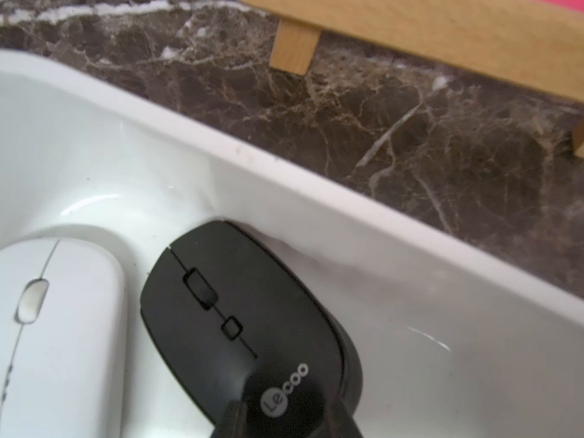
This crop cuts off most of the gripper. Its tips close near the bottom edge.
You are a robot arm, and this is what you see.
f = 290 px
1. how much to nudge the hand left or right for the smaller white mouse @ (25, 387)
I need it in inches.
3.5 in left.
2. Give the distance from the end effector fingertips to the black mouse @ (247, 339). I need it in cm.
2.6 cm.
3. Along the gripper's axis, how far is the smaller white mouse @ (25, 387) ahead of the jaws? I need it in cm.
0.6 cm.
